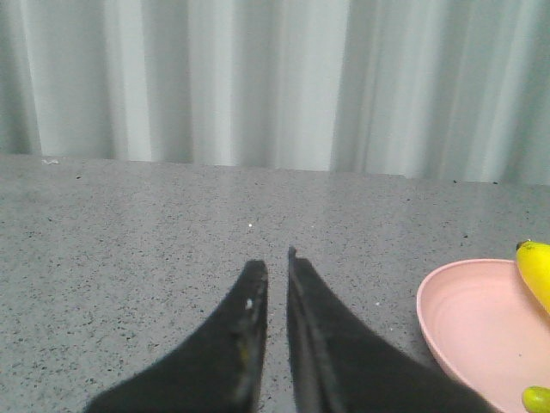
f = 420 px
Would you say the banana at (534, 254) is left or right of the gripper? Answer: right
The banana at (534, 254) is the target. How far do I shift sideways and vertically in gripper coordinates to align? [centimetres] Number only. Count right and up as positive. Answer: [22.0, -10.5]
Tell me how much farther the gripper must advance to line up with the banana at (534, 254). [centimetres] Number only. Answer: 21.7
